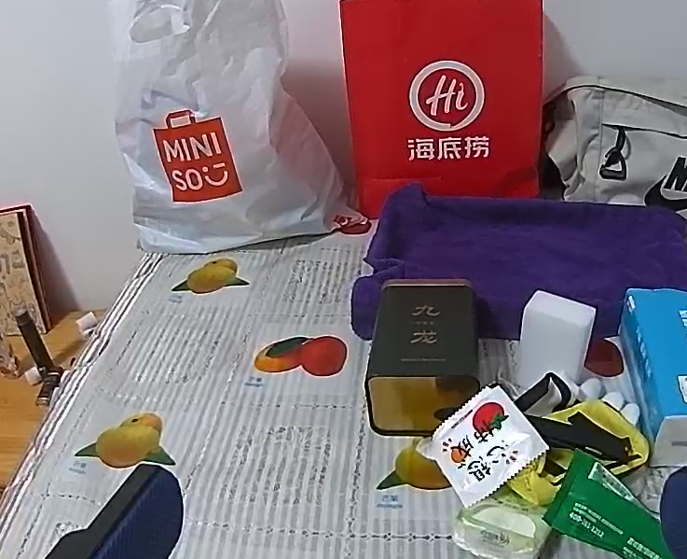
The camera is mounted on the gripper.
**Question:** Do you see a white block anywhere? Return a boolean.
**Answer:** True

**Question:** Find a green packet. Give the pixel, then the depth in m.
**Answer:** (611,526), 0.291 metres

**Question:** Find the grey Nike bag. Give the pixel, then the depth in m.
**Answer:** (685,172), 0.588 metres

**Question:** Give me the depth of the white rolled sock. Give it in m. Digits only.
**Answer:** Not in view.

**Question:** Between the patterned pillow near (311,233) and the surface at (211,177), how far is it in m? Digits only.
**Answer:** Can't see any patterned pillow.

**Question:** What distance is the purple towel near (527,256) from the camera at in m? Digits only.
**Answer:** 0.607

